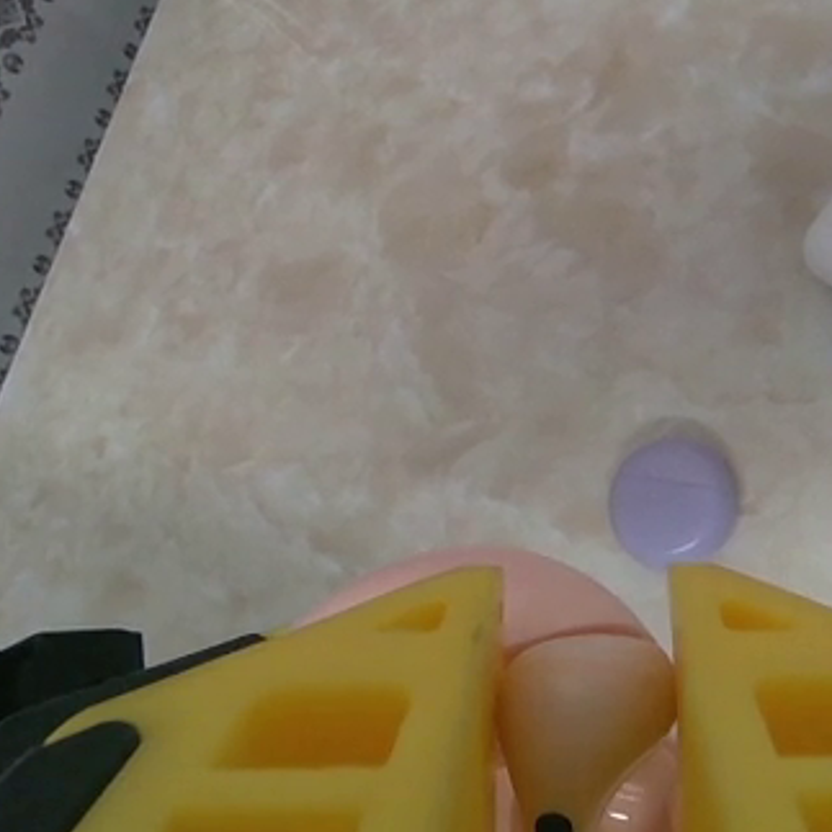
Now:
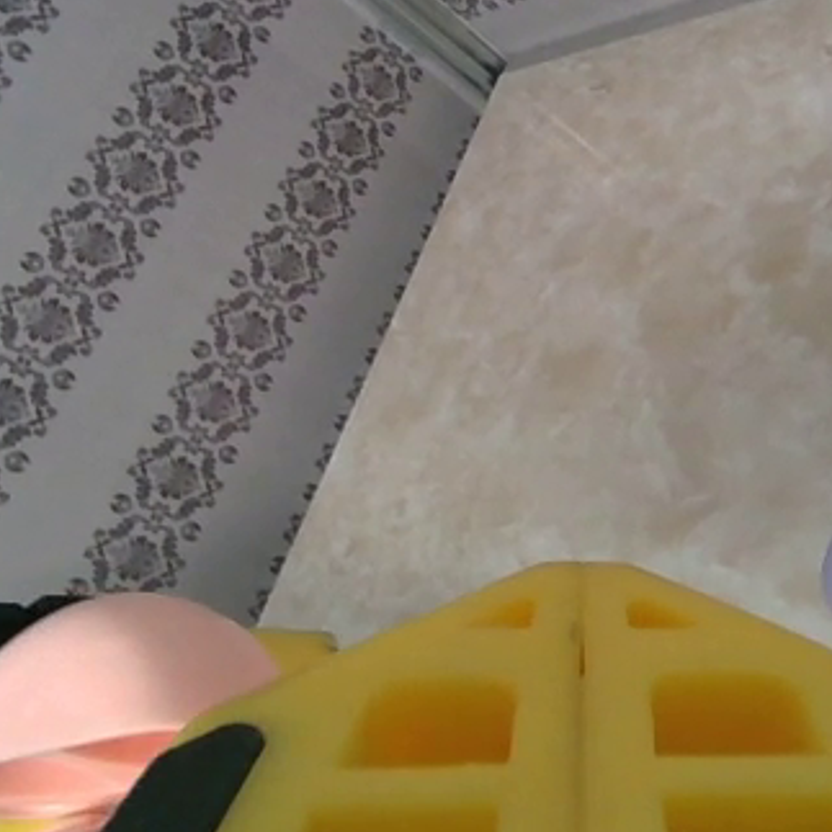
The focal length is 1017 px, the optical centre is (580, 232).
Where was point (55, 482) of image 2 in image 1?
out of view
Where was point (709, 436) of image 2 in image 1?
[470, 359]
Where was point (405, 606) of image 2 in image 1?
[116, 562]
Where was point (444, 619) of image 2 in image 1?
on the gripper
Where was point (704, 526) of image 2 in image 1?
[471, 457]
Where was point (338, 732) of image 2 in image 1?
on the gripper
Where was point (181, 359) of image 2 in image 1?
out of view
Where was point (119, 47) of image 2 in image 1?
out of view
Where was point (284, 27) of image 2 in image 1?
out of view
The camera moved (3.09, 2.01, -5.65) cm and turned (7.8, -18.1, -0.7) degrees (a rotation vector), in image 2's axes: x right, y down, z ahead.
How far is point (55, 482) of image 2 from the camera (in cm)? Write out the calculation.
Match in image 1: out of view, so can't triangulate
Depth by eye: about 67.9 cm
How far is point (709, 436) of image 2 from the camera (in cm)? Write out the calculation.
Match in image 1: (470, 359)
Lens distortion: small
Corrected for the turn = (470, 359) rotated by (-7.8, 18.1, 0.7) degrees = (794, 508)
Disparity in x = 794 - 709 = 85 px
Pixels from centre = 794 - 580 = 214 px
Depth = (focal length * move right - pixels from centre * move ahead) / disparity = (1017 * 3.09 - 214 * (-5.65)) / 85 = (3142.53 - (-1209.1)) / 85 = 4351.63 / 85 = 51.2 cm
